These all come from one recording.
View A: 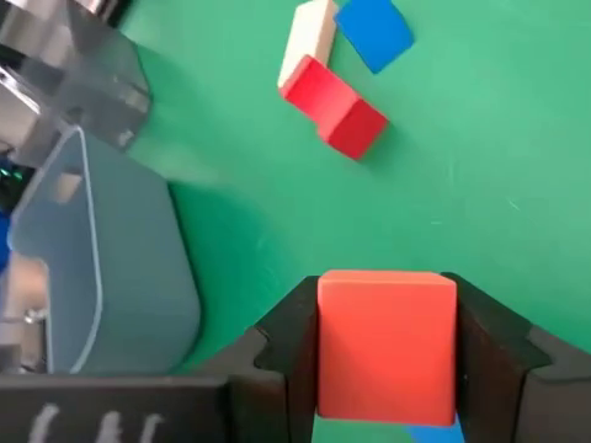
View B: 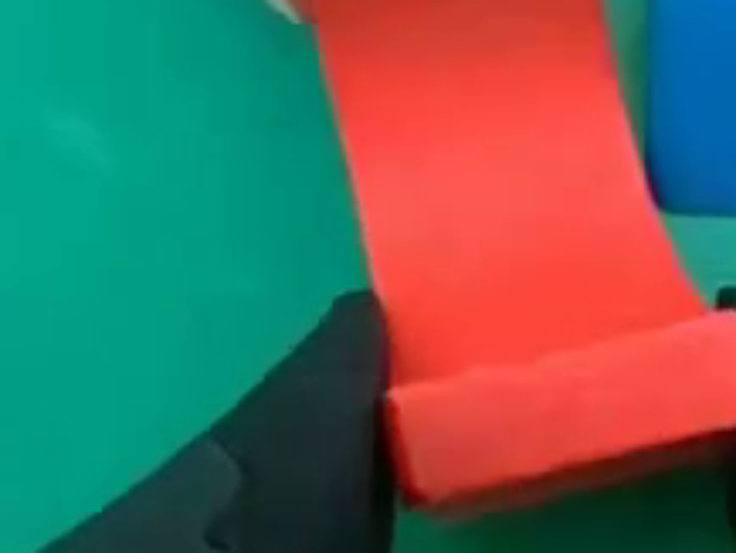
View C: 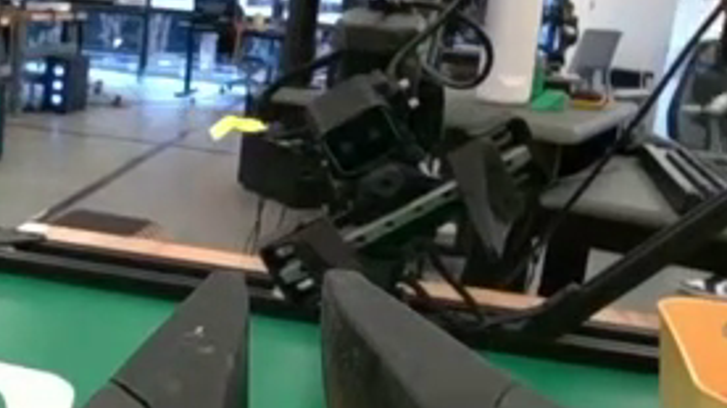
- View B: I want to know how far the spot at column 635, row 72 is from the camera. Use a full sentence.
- The spot at column 635, row 72 is at a depth of 0.122 m.
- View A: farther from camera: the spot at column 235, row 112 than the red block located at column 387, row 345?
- Yes
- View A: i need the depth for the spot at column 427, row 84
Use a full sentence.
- In camera coordinates, the spot at column 427, row 84 has a depth of 0.206 m.
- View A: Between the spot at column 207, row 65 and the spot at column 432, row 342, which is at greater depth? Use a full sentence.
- As for the spot at column 207, row 65 and the spot at column 432, row 342, the farther away is the spot at column 207, row 65.
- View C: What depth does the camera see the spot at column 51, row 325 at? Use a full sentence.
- Looking through the camera, the spot at column 51, row 325 is about 0.633 m away.
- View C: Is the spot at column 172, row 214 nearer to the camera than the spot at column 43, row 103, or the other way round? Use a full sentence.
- Of the two, the spot at column 43, row 103 and the spot at column 172, row 214, the one nearest the camera is the spot at column 172, row 214.
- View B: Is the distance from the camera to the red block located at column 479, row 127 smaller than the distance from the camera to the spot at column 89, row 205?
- Yes
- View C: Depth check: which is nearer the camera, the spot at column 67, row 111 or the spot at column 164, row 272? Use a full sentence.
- Out of the spot at column 67, row 111 and the spot at column 164, row 272, closest to the camera is the spot at column 164, row 272.
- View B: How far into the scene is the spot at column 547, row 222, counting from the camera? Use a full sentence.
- The z-distance from the camera to the spot at column 547, row 222 is 0.104 m.
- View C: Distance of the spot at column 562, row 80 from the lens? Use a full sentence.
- The photo places the spot at column 562, row 80 at a depth of 1.481 m.
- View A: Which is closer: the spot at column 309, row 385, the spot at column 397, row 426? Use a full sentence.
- When the spot at column 309, row 385 and the spot at column 397, row 426 are compared by distance to the camera, the closer is the spot at column 309, row 385.
